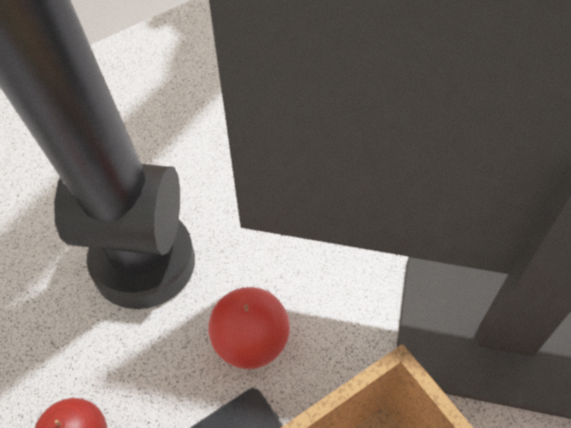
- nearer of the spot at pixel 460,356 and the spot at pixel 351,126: The spot at pixel 351,126.
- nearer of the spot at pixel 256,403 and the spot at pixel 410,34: The spot at pixel 410,34.
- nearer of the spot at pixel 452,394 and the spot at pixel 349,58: The spot at pixel 349,58.
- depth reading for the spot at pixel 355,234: 55.5 centimetres.
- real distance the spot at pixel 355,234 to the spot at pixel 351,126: 14.1 centimetres.
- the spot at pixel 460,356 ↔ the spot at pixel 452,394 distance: 4.1 centimetres.
